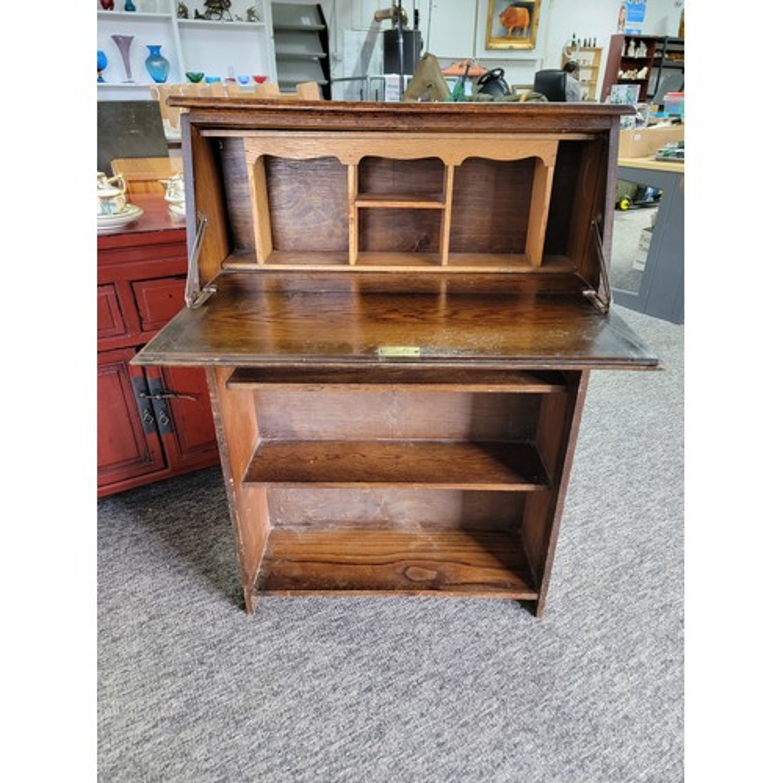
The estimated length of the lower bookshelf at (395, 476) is 0.70 meters.
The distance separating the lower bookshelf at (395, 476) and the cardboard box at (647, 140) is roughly 2.59 meters.
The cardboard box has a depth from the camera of 3.15 meters.
